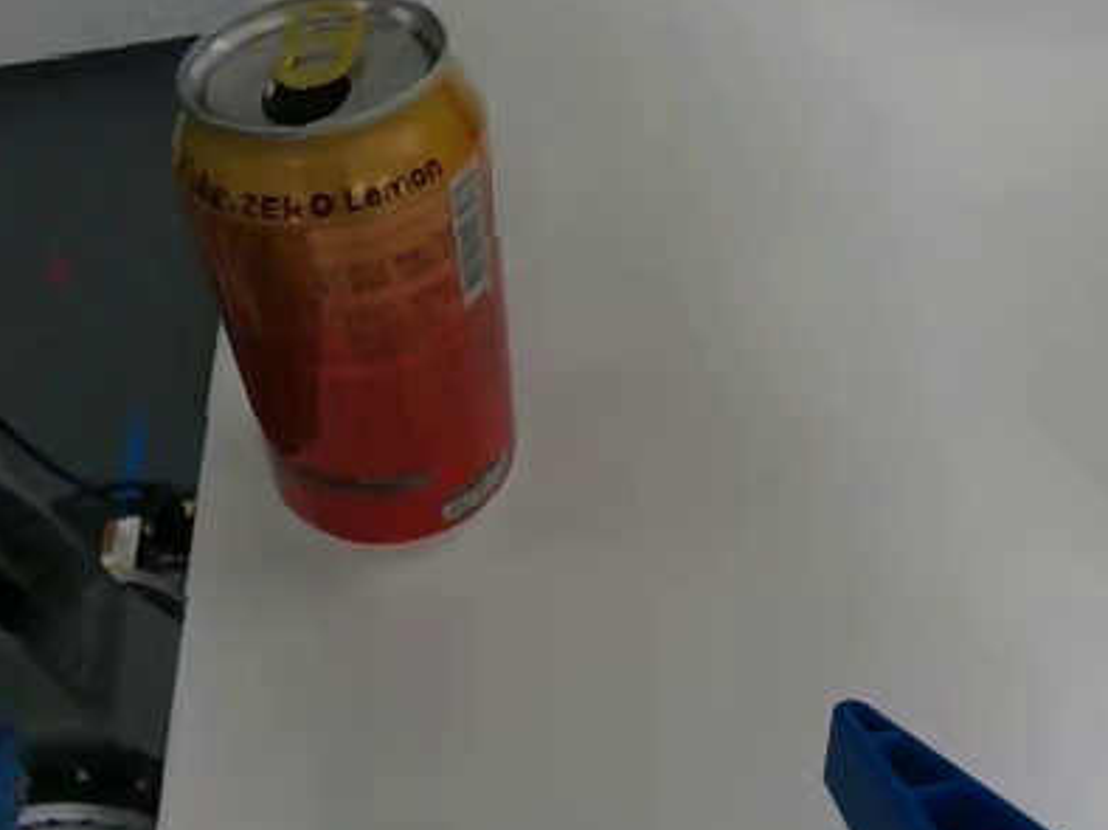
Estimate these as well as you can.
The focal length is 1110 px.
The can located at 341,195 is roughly 60 mm across.
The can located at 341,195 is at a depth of 203 mm.
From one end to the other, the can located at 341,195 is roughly 125 mm.
